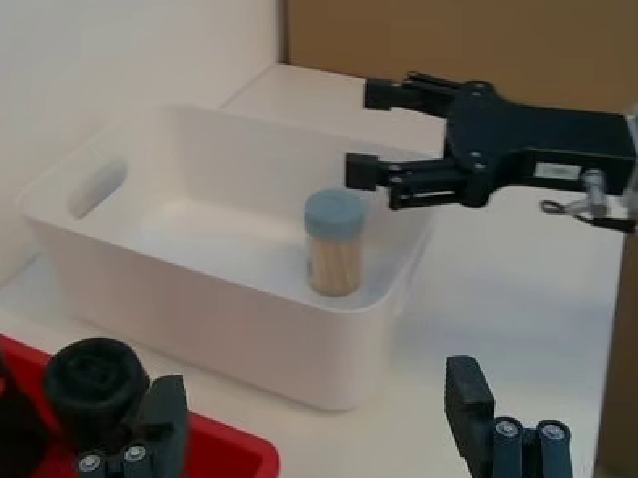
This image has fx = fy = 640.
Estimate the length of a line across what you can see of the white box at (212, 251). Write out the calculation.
Real span ≈ 22.0 cm
Endpoints: (177, 357), (258, 117)
Span in the image = √((258 - 177)² + (357 - 117)²) = 253 px
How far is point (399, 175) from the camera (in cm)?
32.5
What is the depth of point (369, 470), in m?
0.412
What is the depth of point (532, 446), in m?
0.155
